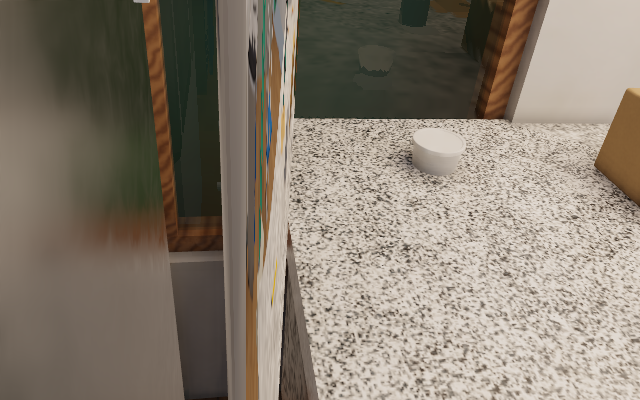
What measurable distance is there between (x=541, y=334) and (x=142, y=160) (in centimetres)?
61.3

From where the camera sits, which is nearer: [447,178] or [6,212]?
[6,212]

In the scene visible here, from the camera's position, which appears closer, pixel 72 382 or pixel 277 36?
pixel 277 36

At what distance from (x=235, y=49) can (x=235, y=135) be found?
3.3 centimetres

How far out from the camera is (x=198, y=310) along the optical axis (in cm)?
139.7

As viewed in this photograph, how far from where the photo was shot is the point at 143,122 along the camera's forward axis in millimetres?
816

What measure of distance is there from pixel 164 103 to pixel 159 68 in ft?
0.249

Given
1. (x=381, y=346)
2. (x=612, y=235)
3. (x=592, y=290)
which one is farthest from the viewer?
(x=612, y=235)

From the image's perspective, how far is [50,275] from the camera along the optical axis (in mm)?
381

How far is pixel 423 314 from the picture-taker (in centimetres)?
69.2

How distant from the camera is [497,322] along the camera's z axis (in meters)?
0.690

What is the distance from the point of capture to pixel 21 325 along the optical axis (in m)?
0.327

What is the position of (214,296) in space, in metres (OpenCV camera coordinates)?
(-0.276, 0.252, 1.377)

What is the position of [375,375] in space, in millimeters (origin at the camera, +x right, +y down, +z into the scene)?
(64, 202, 606)

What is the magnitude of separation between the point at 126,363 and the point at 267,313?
18.40 inches

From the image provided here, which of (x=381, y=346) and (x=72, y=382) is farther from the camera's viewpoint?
(x=381, y=346)

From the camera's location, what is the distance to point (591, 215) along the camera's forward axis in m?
0.919

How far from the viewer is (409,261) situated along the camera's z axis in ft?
2.552

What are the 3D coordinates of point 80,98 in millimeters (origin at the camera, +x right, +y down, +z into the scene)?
(-213, -90, 469)

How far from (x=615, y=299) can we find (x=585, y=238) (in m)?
0.140

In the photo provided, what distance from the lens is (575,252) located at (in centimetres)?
82.8

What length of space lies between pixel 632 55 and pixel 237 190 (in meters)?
1.227

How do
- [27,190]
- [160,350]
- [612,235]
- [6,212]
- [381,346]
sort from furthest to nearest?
[160,350] → [612,235] → [381,346] → [27,190] → [6,212]
